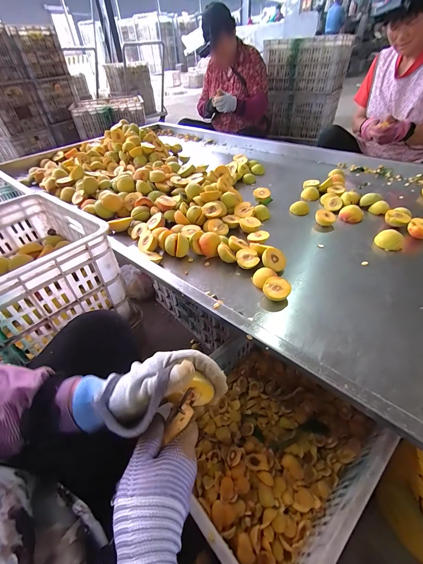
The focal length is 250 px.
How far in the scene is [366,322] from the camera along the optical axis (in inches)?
19.55

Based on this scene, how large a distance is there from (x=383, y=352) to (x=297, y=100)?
6.096 ft

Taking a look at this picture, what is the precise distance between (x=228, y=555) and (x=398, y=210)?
35.03 inches

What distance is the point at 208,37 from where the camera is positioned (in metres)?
1.379

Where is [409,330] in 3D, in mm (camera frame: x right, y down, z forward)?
(374, 92, 470)

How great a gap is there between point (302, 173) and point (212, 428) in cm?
116.5

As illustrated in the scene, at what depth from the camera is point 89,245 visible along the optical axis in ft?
1.582

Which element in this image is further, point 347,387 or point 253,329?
point 253,329

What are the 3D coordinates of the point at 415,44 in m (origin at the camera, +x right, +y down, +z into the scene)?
(0.818, -0.950, 0.994)

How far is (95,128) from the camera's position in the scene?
1811 mm

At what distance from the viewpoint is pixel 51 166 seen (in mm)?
1128

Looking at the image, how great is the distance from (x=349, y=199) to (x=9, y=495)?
981 millimetres

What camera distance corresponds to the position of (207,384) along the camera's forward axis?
298 mm

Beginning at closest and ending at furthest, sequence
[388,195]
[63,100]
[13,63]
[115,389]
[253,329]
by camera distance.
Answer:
[115,389] → [253,329] → [388,195] → [13,63] → [63,100]

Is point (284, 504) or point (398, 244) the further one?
point (398, 244)

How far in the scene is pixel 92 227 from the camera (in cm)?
54.7

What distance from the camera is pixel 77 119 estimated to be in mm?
1741

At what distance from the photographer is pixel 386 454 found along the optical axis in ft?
1.412

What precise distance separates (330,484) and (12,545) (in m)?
0.559

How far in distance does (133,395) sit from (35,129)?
2177mm

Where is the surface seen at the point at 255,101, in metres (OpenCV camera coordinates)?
(0.276, -1.140, 1.566)

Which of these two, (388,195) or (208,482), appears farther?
(388,195)

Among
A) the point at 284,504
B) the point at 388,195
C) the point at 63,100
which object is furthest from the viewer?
the point at 63,100
